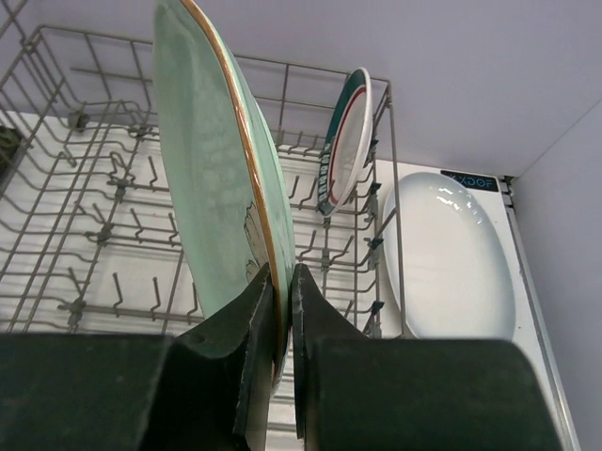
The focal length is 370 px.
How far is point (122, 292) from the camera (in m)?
0.486
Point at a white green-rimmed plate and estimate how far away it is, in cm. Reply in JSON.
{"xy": [350, 129], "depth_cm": 53.0}
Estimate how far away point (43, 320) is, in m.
0.456
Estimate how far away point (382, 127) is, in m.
0.612
